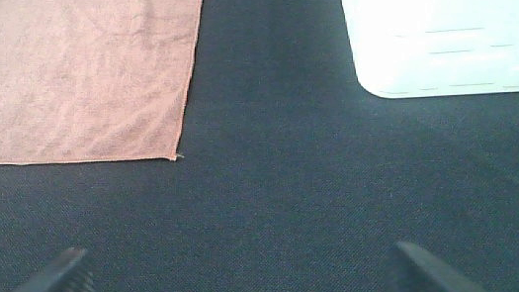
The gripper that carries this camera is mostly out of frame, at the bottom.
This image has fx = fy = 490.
<question>What is the two-direction offset between the gripper axis and the white plastic bin located at (443, 14) (centimetres)?</question>
<answer>16.4 right; 3.6 up</answer>
<question>Forward gap along the approach axis between gripper tips and the white plastic bin located at (443, 14) (centimetres)?</question>
<answer>28.7</answer>
